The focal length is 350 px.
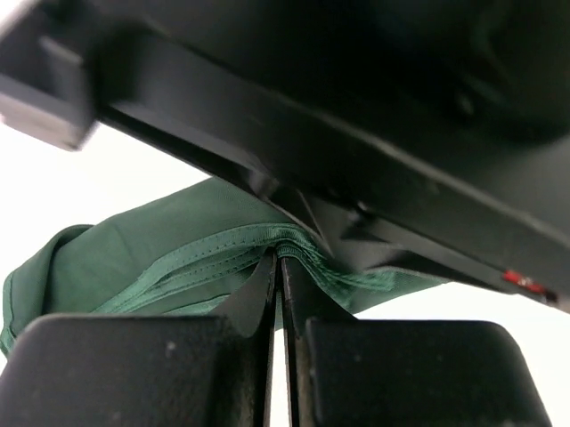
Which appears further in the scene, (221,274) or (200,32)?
(221,274)

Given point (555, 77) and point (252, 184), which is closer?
point (555, 77)

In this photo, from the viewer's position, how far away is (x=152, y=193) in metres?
0.189

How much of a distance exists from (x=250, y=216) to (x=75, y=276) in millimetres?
93

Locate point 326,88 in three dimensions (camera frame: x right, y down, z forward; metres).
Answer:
(0.004, -0.012, 0.034)

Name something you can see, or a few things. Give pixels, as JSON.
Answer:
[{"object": "dark green napkin", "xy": [151, 240]}]

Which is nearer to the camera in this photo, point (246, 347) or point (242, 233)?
point (246, 347)

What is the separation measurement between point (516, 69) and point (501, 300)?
16.7cm

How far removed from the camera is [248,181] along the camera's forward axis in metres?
0.075

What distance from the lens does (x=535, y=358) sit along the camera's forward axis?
17.5 centimetres

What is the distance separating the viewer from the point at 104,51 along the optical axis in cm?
3.2

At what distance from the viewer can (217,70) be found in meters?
0.032

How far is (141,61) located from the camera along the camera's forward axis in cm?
3.4

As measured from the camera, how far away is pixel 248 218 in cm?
14.8

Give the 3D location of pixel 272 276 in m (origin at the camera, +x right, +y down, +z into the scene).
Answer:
(-0.004, 0.020, 0.114)

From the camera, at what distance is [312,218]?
0.102 metres

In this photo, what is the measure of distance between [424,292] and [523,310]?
4.7 cm
